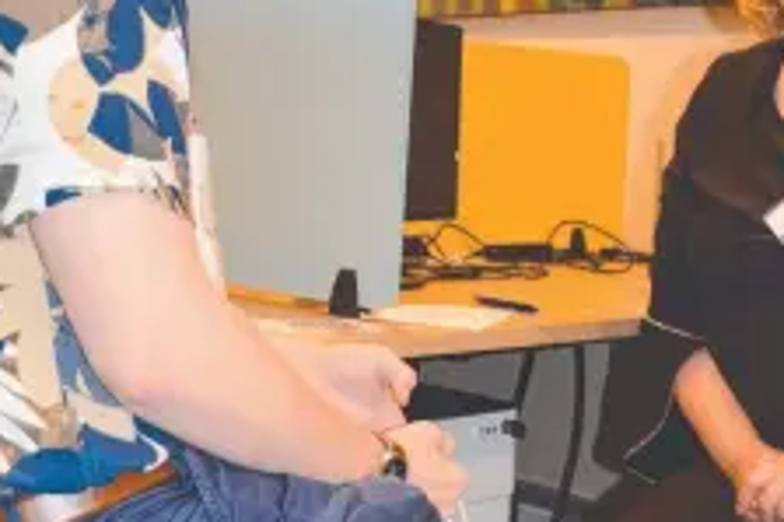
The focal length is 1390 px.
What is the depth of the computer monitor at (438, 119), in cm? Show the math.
Edges: (438, 21), (429, 221)
Physical size parallel to the image plane ~ 34.4 cm
Size in pixels = sqrt((438 - 429)**2 + (221 - 21)**2) = 200 px
Depth = focal length * physical size / size in pixels = 1390 * 34.4 / 200 = 239.1 cm
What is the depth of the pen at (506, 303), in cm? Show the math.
Edges: (476, 299), (537, 310)
Physical size parallel to the image plane ~ 8.3 cm
Size in pixels = sqrt((537 - 476)**2 + (310 - 299)**2) = 62 px
Depth = focal length * physical size / size in pixels = 1390 * 8.3 / 62 = 186.1 cm
